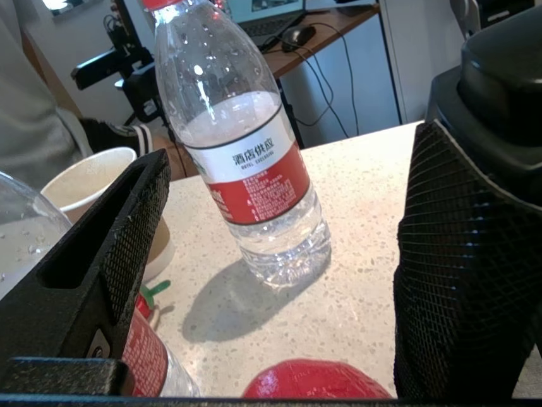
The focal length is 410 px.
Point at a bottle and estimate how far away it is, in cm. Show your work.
Position in the image: (238, 129)
Endpoints: (180, 141), (279, 99)
Apparent span = √((279 − 180)² + (141 − 99)²) = 108 px
Real span ≈ 6.1 cm
Distance = focal length × real span ÷ apparent span = 410 × 6.1 ÷ 108 = 23.2 cm
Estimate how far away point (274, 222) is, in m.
0.253
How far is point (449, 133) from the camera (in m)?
0.061
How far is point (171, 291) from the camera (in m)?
0.319
